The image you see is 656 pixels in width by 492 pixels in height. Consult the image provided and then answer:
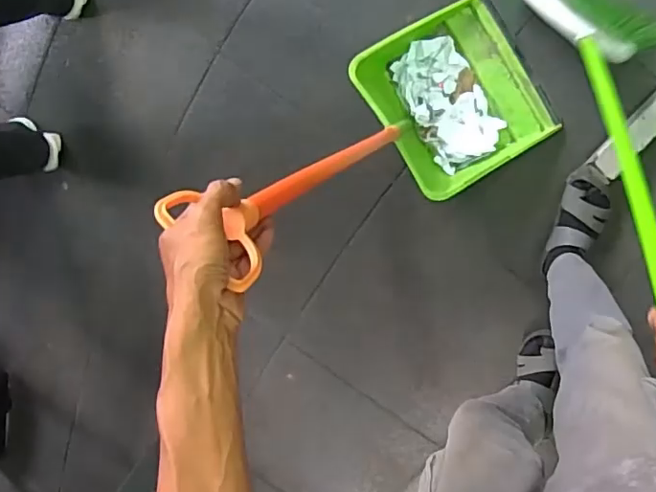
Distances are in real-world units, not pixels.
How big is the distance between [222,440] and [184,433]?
0.03 m

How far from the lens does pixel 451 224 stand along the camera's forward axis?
122.2 cm

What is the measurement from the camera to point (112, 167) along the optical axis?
155.9 centimetres

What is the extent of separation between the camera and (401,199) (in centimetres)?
122.2

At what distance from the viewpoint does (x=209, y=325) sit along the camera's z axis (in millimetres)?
398

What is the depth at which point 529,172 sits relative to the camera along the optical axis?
3.709 ft

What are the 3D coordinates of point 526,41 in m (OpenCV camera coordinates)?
(0.341, -0.397, 1.028)

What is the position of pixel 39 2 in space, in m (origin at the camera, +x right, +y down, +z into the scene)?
(-0.775, -0.634, 1.294)

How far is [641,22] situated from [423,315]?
0.79 meters

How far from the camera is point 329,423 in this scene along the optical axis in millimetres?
1514

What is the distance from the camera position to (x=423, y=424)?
4.682ft

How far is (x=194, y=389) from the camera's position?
0.38 m

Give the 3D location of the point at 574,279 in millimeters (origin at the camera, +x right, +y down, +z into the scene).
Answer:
(440, 54, 1001)

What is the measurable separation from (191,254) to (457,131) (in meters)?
0.81

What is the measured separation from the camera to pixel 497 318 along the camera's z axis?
1276 millimetres
